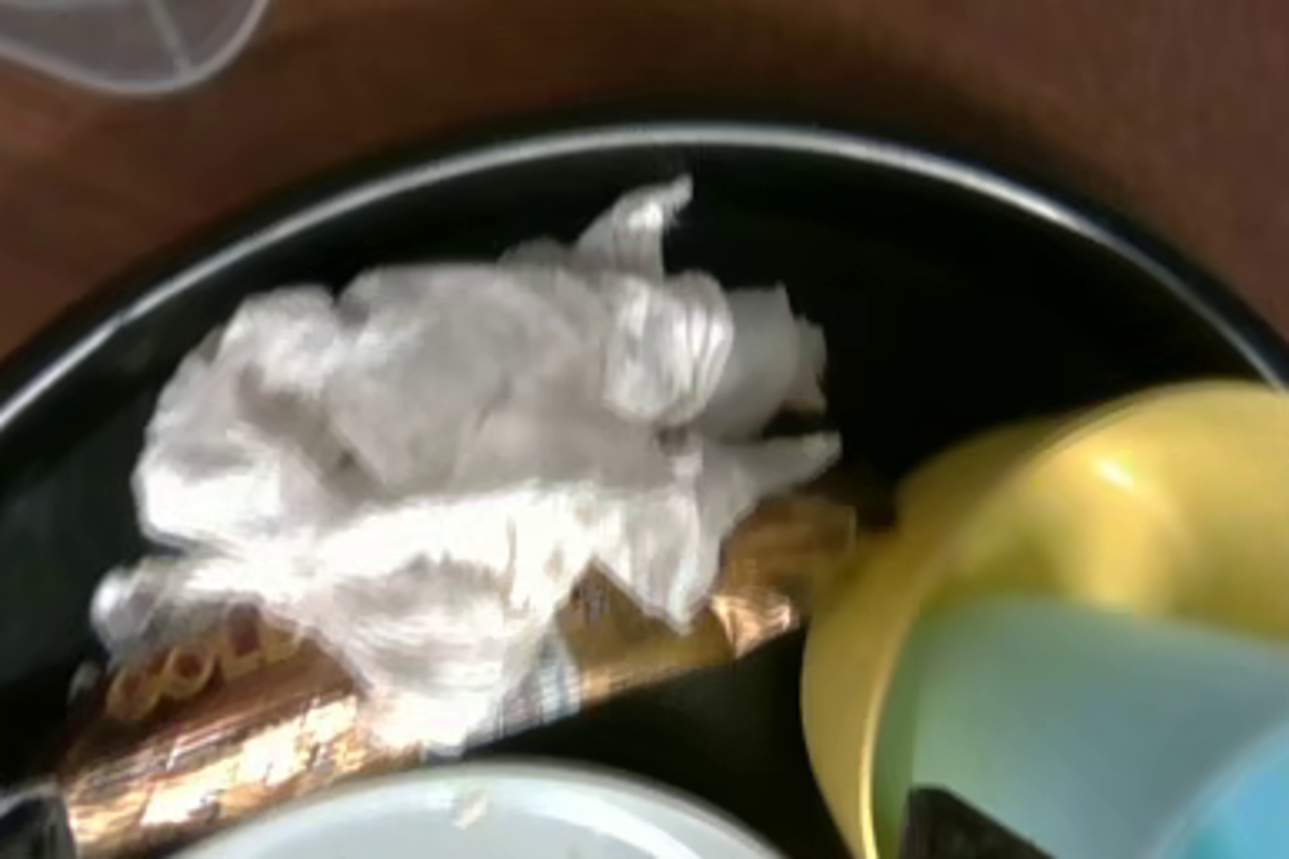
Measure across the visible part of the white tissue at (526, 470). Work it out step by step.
Physical span ~ 13.1 cm
Edge pixels: (97, 589), (813, 392)
Span in the image = sqrt((813 - 97)**2 + (589 - 392)**2) = 743 px
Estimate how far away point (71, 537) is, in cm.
18.8
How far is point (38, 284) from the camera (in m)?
0.185
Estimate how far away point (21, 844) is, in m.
0.084
